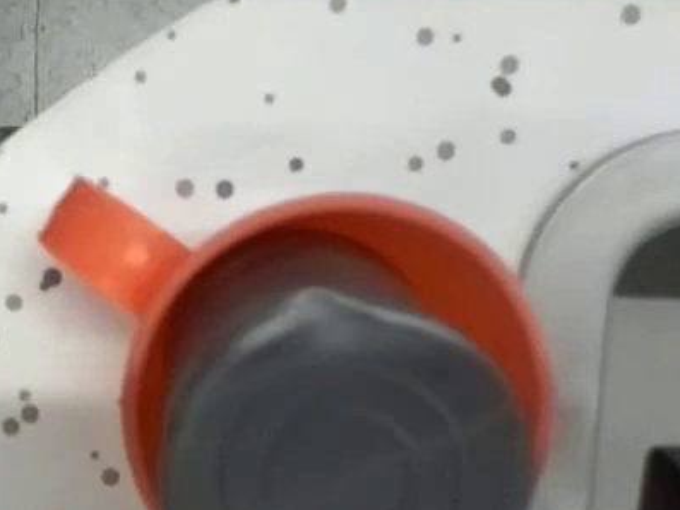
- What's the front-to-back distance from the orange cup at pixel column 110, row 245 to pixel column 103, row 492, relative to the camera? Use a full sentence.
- Along the optical axis, pixel column 103, row 492 is offset behind the orange cup at pixel column 110, row 245 by 3.4 cm.
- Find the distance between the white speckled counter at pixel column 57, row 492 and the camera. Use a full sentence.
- The white speckled counter at pixel column 57, row 492 lies at roughly 20.8 cm from the camera.
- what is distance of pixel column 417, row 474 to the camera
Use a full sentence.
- From the viewpoint of this photo, pixel column 417, row 474 is 13.8 cm away.
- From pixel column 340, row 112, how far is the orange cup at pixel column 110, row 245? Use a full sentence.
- In the real scene, pixel column 340, row 112 and the orange cup at pixel column 110, row 245 are separated by 5.0 cm, point to point.
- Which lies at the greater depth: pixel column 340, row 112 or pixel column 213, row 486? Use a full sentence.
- Of the two, pixel column 340, row 112 and pixel column 213, row 486, the farther is pixel column 340, row 112.
